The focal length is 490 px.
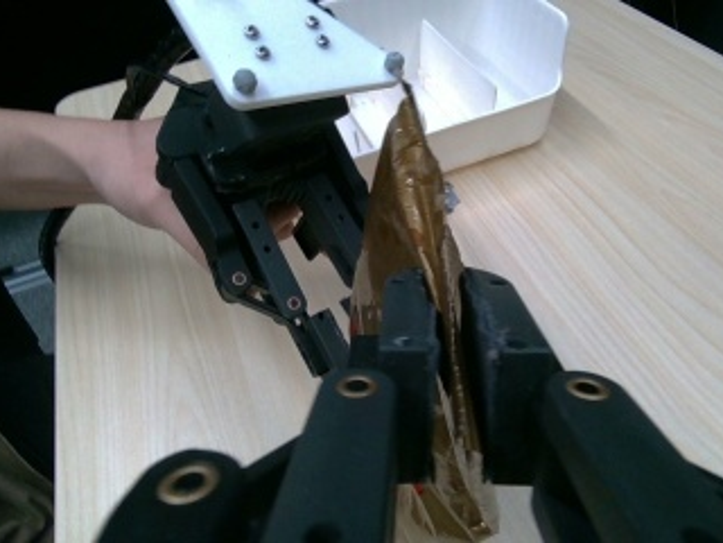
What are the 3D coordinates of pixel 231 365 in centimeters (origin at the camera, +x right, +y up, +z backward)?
(-7.7, -5.6, -29.9)

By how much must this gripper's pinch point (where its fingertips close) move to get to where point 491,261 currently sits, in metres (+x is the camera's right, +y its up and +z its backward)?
(0.070, 0.013, -0.209)

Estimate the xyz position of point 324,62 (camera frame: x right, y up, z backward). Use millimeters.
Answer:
(-13, 72, -169)

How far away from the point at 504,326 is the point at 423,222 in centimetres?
2.6

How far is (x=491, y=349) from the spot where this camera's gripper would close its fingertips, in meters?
0.04

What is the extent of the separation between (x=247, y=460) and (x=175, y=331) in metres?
0.10

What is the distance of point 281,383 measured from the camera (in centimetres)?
28.6

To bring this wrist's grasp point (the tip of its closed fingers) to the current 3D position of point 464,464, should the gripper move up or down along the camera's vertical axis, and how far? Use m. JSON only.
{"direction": "down", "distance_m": 0.027}

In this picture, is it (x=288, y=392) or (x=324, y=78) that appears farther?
(x=288, y=392)

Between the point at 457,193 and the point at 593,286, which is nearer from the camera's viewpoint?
the point at 593,286

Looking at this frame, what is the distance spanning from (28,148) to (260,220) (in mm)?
159

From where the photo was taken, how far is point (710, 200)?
0.33m

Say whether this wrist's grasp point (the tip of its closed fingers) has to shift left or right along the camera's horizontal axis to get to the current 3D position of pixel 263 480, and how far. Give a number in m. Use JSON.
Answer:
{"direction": "left", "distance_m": 0.029}

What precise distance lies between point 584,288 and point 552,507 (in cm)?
25.5

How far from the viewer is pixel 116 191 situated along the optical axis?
247 millimetres

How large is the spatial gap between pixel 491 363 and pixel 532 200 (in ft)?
1.00

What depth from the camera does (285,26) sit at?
0.553ft

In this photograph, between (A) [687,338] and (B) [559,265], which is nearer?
(A) [687,338]

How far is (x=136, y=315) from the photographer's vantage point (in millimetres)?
333

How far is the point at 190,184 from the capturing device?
19.1 centimetres

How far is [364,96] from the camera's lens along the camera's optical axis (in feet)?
1.44

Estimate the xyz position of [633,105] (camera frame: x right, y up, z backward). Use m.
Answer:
(0.235, 0.143, -0.406)

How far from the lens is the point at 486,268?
12.48 inches

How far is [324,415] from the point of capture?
64 mm

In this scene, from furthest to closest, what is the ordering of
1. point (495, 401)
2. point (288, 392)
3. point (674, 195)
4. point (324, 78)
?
1. point (674, 195)
2. point (288, 392)
3. point (324, 78)
4. point (495, 401)

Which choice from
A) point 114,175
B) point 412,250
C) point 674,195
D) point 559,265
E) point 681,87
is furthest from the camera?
point 681,87

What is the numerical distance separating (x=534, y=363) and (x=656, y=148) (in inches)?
14.89
